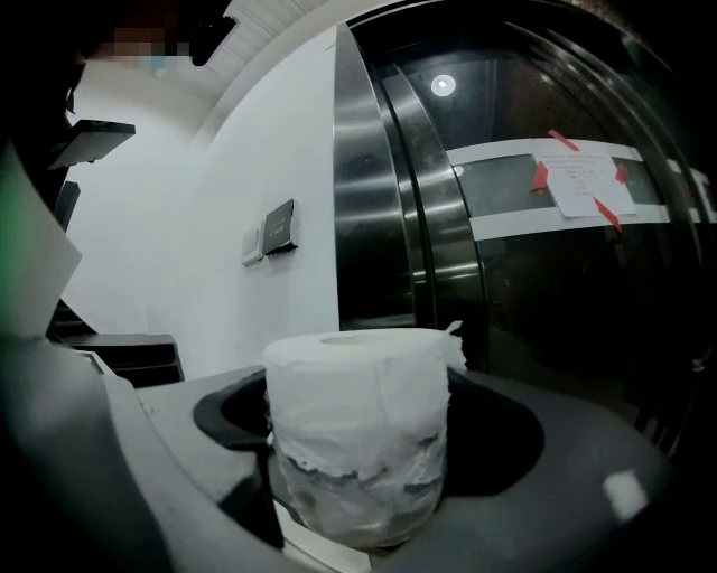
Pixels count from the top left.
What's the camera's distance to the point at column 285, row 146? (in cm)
34.6 cm
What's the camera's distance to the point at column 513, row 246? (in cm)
26.1 cm
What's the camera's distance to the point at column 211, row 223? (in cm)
49.7 cm
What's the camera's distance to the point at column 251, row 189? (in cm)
38.0 cm
